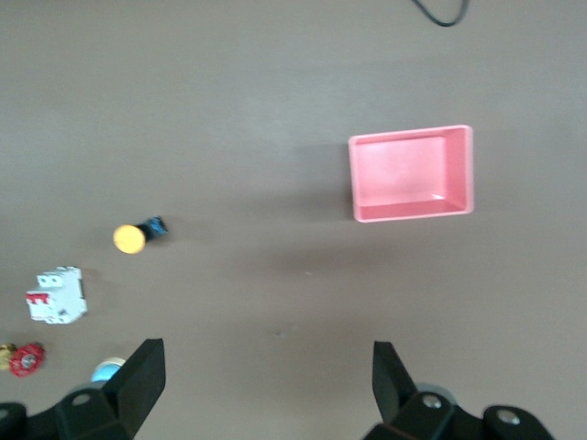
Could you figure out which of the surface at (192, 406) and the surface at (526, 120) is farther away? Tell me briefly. I think the surface at (192, 406).
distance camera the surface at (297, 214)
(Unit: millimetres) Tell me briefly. That's 530 mm.
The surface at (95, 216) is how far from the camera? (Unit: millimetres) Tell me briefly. It's roughly 551 mm from the lens.
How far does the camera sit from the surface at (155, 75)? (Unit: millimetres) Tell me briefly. Roughly 508 mm from the viewpoint.
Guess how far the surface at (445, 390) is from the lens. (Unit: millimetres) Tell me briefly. Looks like 563 mm.
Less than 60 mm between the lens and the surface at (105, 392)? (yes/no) no
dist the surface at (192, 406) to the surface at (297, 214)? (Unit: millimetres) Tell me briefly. That's roughly 376 mm.
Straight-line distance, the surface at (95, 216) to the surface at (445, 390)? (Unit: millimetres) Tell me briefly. 617 mm or so.
